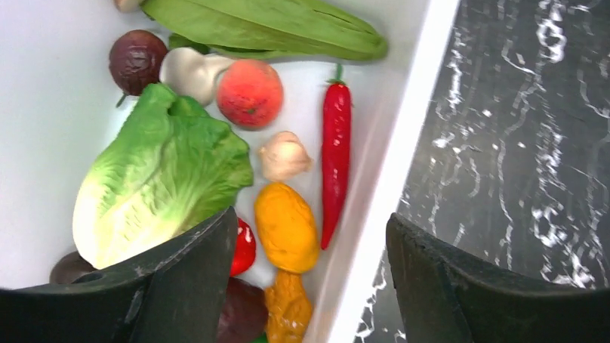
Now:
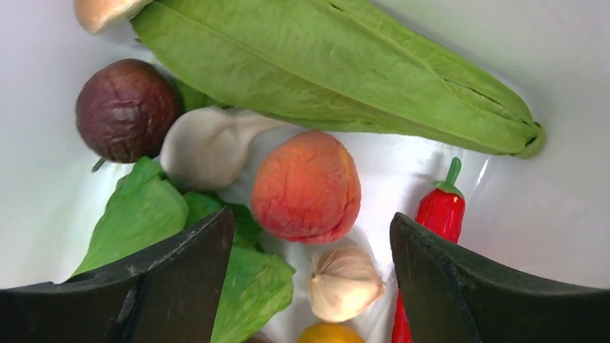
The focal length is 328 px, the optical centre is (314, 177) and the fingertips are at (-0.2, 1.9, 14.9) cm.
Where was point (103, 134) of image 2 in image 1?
[125, 67]
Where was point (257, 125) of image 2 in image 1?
[218, 63]
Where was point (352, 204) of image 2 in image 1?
[282, 101]
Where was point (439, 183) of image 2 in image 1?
[331, 80]
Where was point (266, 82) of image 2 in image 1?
[217, 25]
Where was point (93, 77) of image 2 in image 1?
[120, 37]
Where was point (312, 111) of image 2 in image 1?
[247, 42]
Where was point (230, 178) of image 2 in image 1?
[205, 102]
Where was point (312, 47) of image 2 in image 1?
out of view
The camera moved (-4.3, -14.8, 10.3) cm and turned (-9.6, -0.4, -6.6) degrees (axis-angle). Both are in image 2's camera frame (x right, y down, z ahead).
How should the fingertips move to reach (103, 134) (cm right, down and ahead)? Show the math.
Same point in image 1: (125, 67)
Lens distortion: small
Without the rotation = (125, 67) rotated by (9.6, 0.4, 6.6) degrees = (131, -21)
Parallax in y = -21 − 134 = -155 px
Pixels from centre = -21 − 177 = -198 px
Depth = (focal length × move down − pixels from centre × move ahead) / parallax = (328 × (-14.8) − (-198) × 10.3) / (-155) = (-4854.4 − (-2039.4)) / (-155) = -2815 / (-155) = 18.2 cm
Right of the camera ≈ -11.9 cm
Down from the camera ≈ -2.4 cm
From the fingertips = (right, down, depth) − fingertips = (-11.9, -2.4, 18.2) − (-0.2, 1.9, 14.9) = (-11.7, -4.3, 3.3) cm
Would the fingertips close on that exact spot? no
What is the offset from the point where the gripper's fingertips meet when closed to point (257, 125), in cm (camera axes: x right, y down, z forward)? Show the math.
Same point in image 1: (218, 63)
Lens distortion: small
Without the rotation = (218, 63) rotated by (9.6, 0.4, 6.6) degrees = (231, -14)
Parallax in y = -14 − 125 = -139 px
Pixels from centre = -14 − 177 = -191 px
Depth = (focal length × move down − pixels from centre × move ahead) / parallax = (328 × (-14.8) − (-191) × 10.3) / (-139) = (-4854.4 − (-1967.3)) / (-139) = -2887.1 / (-139) = 20.8 cm
Right of the camera = (x − centre x) × depth / focal length = (257 − 314) × 20.8 / 328 = -3.6 cm
Down from the camera = (y − centre y) × depth / focal length = (125 − 177) × 20.8 / 328 = -3.3 cm
From the fingertips = (right, down, depth) − fingertips = (-3.6, -3.3, 20.8) − (-0.2, 1.9, 14.9) = (-3.4, -5.2, 5.9) cm
Would the fingertips close on that exact spot? no
